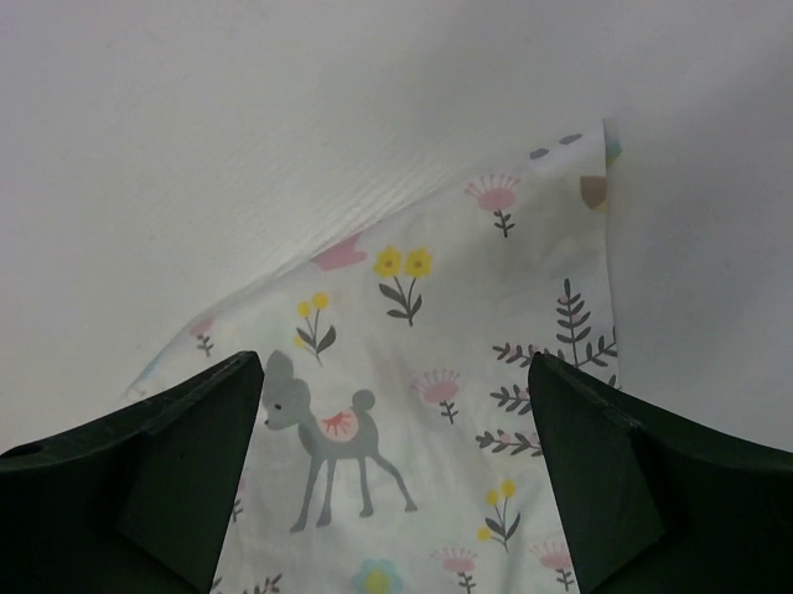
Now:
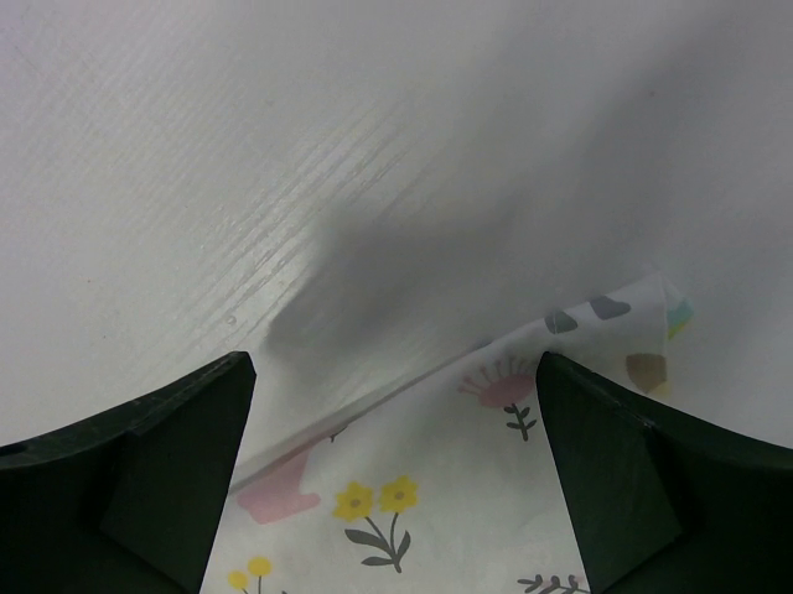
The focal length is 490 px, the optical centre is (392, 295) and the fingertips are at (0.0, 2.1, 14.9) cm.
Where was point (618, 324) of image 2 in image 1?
[575, 155]
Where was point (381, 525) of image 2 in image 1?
[403, 285]
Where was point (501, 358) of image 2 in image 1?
[494, 174]
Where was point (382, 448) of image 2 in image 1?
[409, 225]
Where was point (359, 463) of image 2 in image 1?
[395, 234]
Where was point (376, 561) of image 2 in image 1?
[396, 313]
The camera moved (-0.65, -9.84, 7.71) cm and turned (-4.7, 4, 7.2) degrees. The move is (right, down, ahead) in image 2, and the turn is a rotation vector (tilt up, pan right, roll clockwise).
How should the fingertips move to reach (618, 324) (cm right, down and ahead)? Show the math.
Same point in image 1: (575, 155)
Lens distortion: small
With the camera's turn undone = (575, 155) rotated by (4.7, -4, -7.2) degrees = (520, 94)
Parallax in y = 94 − 324 = -230 px
Pixels from centre = 94 − 295 = -201 px
Depth = (focal length × move down − pixels from centre × move ahead) / parallax = (490 × (-9.84) − (-201) × 7.71) / (-230) = (-4821.6 − (-1549.71)) / (-230) = -3271.89 / (-230) = 14.2 cm
Right of the camera = (x − centre x) × depth / focal length = (618 − 392) × 14.2 / 490 = 6.5 cm
Down from the camera = (y − centre y) × depth / focal length = (324 − 295) × 14.2 / 490 = 0.8 cm
Offset = (right, down, depth) − fingertips = (6.5, 0.8, 14.2) − (0.0, 2.1, 14.9) = (6.5, -1.3, -0.7) cm
Between the fingers? no
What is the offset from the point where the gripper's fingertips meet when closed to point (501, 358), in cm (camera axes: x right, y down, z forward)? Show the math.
Same point in image 1: (494, 174)
Lens distortion: small
With the camera's turn undone = (494, 174) rotated by (4.7, -4, -7.2) degrees = (442, 122)
Parallax in y = 122 − 358 = -236 px
Pixels from centre = 122 − 295 = -173 px
Depth = (focal length × move down − pixels from centre × move ahead) / parallax = (490 × (-9.84) − (-173) × 7.71) / (-236) = (-4821.6 − (-1333.83)) / (-236) = -3487.77 / (-236) = 14.8 cm
Right of the camera = (x − centre x) × depth / focal length = (501 − 392) × 14.8 / 490 = 3.3 cm
Down from the camera = (y − centre y) × depth / focal length = (358 − 295) × 14.8 / 490 = 1.9 cm
Offset = (right, down, depth) − fingertips = (3.3, 1.9, 14.8) − (0.0, 2.1, 14.9) = (3.3, -0.2, -0.1) cm
Between the fingers? maybe
